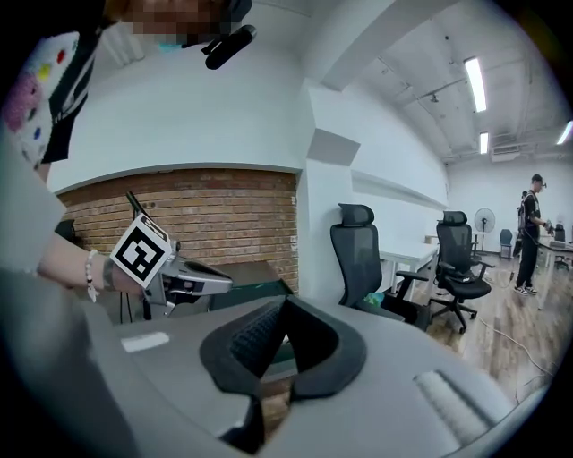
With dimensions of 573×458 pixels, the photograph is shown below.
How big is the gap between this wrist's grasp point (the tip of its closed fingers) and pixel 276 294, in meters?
0.329

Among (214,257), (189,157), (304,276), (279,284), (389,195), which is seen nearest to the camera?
(279,284)

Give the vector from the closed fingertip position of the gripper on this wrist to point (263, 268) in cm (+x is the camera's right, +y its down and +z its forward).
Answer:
(-12.6, 20.1, 73.8)

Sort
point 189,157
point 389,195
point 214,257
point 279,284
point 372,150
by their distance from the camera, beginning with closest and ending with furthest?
point 279,284, point 189,157, point 214,257, point 372,150, point 389,195

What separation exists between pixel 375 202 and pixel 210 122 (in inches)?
69.97

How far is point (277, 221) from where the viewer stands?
103.5 centimetres

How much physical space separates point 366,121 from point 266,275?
77.61 inches

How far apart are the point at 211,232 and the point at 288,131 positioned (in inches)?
36.94

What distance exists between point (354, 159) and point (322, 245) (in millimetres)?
875

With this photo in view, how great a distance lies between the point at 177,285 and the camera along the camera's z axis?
0.171 m

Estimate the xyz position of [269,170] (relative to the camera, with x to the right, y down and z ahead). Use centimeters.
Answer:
(-11.2, -42.8, 94.0)

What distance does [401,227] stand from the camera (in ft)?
5.413

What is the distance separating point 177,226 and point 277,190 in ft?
2.541

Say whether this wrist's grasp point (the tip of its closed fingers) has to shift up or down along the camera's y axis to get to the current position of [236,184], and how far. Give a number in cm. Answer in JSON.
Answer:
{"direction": "up", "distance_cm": 37.4}

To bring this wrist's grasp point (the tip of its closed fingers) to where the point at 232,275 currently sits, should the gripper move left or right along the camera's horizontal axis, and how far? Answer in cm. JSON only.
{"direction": "left", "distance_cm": 28.9}

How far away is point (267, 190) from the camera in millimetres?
1000

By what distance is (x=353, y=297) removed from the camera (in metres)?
0.758

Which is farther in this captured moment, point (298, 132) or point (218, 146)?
point (298, 132)

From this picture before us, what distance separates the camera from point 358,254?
851 mm

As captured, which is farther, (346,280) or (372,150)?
(372,150)

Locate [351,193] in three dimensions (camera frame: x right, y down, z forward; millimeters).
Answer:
(542, -288, 1016)

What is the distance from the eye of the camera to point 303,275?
1.018 m

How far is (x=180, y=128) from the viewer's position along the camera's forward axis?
2.135 ft

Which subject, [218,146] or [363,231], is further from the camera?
[363,231]

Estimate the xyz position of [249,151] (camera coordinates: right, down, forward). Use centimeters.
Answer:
(-23.3, -51.6, 81.7)

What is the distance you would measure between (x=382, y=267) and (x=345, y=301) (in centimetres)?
119.9

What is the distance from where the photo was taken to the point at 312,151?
855mm
